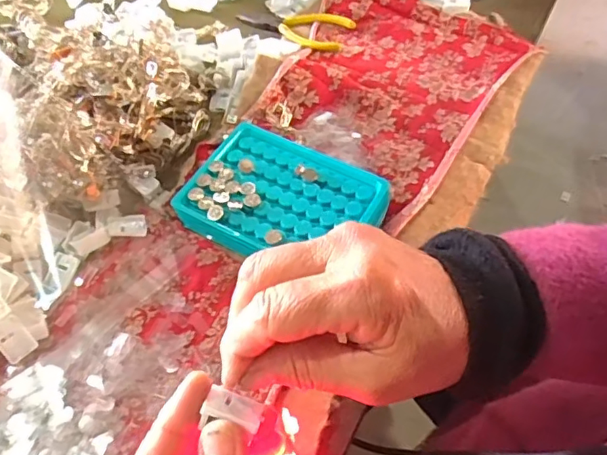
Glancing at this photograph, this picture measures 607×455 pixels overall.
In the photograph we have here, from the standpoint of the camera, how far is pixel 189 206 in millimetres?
389

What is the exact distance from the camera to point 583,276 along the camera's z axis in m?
0.26

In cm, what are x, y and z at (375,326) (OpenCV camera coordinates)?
(2.9, 4.0, 21.9)

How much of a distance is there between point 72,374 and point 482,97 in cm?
39.3

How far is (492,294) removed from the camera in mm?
242

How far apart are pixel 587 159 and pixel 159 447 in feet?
4.43

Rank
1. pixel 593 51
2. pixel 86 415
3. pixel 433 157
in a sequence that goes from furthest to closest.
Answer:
pixel 593 51, pixel 433 157, pixel 86 415

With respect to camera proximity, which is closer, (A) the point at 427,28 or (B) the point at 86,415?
(B) the point at 86,415

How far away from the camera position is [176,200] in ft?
1.29

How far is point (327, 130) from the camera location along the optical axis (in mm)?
462

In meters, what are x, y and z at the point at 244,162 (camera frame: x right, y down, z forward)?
(-0.045, -0.050, 0.411)

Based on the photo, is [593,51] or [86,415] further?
[593,51]

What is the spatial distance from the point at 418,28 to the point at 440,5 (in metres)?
0.04

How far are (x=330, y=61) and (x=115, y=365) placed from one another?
13.17 inches

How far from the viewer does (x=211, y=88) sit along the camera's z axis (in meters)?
0.50

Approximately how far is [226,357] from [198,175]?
0.634 feet

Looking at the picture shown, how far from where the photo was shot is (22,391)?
0.34 meters

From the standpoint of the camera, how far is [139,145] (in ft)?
1.50

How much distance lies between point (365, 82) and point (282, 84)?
0.257 ft

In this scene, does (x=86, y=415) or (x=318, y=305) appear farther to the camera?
(x=86, y=415)

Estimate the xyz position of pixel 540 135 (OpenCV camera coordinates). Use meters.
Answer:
(0.598, -0.234, 1.360)

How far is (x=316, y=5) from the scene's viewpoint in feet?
1.84

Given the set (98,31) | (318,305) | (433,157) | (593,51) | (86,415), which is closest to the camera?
(318,305)
